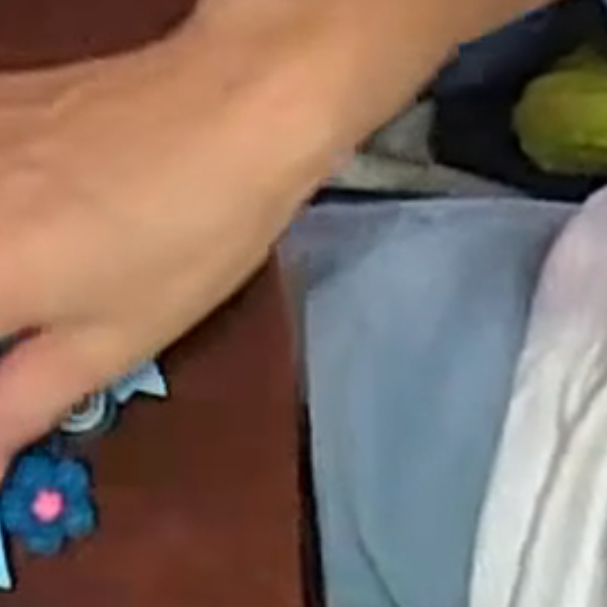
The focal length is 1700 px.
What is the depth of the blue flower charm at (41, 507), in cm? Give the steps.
Edge pixels: (47, 446), (47, 554)
True size ≈ 2.8 cm
Size in pixels = 554 - 446 = 108 px
Depth = focal length * true size / size in pixels = 1700 * 2.8 / 108 = 44.1 cm
